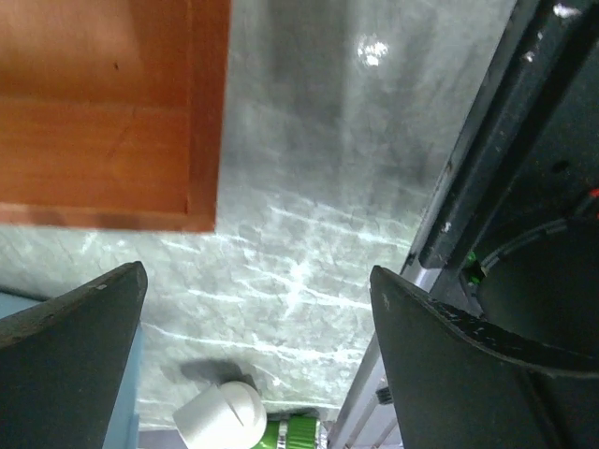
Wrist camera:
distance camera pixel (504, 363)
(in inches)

2.6 inches.

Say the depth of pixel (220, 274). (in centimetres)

18.8 centimetres.

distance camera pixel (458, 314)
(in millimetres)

101 millimetres.

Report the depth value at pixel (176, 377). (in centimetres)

26.0 centimetres.

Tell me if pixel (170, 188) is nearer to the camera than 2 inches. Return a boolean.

False

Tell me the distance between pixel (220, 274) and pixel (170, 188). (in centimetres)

9.5 centimetres.

